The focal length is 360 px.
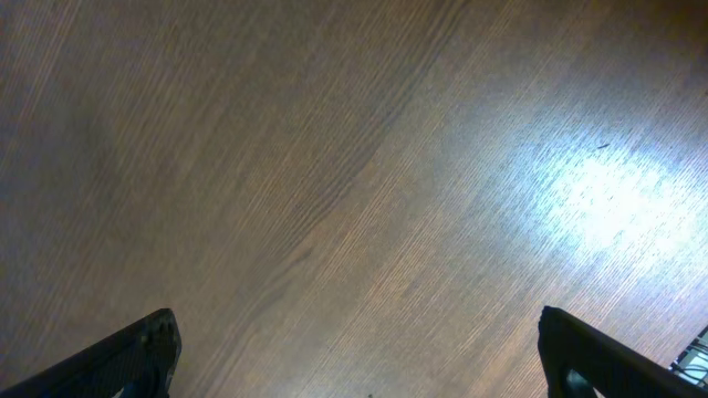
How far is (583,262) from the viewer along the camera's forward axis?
341mm

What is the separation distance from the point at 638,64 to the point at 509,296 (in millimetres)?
235

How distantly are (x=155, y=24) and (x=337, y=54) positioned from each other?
15.6 centimetres

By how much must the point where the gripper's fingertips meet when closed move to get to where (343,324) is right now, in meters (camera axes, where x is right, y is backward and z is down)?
(-0.007, -0.260, 0.091)

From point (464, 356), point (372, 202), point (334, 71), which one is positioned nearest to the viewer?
point (334, 71)

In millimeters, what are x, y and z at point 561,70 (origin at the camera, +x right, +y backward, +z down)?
(181, -307, -110)

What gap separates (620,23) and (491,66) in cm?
11.2

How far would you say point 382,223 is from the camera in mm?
334

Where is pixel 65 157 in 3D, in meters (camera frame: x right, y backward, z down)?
(-0.258, -0.322, -0.036)

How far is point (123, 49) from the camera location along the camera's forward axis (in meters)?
0.304

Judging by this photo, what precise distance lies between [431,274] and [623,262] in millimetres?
184

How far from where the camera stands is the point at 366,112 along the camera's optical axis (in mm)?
314

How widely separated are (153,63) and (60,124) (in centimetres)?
10.2

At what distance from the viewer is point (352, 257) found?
0.341m

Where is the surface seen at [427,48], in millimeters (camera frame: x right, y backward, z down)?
(65, -303, -127)

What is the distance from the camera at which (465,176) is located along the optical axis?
325mm

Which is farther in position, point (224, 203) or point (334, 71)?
point (224, 203)

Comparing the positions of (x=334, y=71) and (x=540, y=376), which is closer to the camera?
(x=334, y=71)

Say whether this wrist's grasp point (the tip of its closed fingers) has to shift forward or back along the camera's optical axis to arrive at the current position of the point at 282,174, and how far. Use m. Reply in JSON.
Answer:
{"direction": "forward", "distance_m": 0.230}

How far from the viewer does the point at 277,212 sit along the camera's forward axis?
33.2 cm

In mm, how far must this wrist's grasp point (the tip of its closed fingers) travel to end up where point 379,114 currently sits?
246

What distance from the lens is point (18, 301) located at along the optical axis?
1.145 ft

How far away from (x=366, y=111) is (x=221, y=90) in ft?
0.417

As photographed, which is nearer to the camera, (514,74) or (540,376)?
(514,74)

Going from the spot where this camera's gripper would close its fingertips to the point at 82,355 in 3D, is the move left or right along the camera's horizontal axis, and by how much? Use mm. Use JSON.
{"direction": "left", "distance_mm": 53}

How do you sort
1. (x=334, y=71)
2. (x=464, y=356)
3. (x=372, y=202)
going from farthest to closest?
(x=464, y=356) → (x=372, y=202) → (x=334, y=71)

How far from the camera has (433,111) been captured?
1.029 feet
